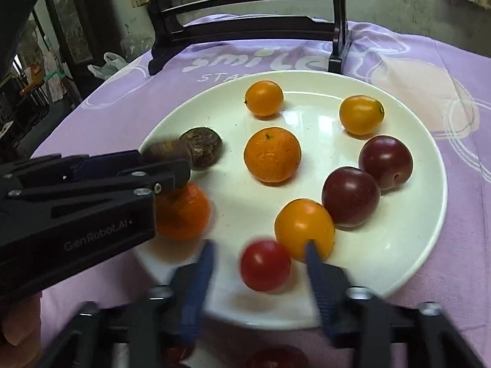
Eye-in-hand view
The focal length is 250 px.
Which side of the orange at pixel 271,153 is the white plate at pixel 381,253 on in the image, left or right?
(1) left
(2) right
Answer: 2
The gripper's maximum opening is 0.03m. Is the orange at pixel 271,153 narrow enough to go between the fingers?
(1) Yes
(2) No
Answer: 2
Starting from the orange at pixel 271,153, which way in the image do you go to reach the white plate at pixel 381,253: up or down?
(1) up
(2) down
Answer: 2
